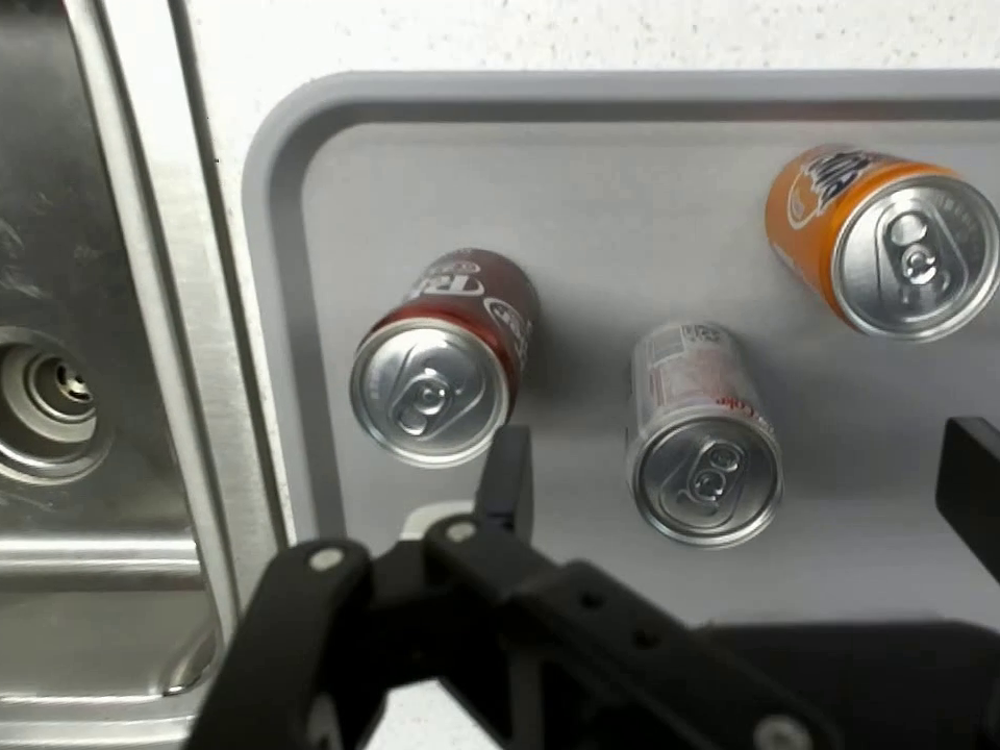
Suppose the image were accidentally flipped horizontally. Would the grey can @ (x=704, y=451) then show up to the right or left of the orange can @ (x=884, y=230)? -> right
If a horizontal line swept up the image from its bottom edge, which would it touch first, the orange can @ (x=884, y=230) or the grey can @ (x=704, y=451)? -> the grey can
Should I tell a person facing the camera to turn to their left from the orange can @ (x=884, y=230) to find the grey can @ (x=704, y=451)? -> no
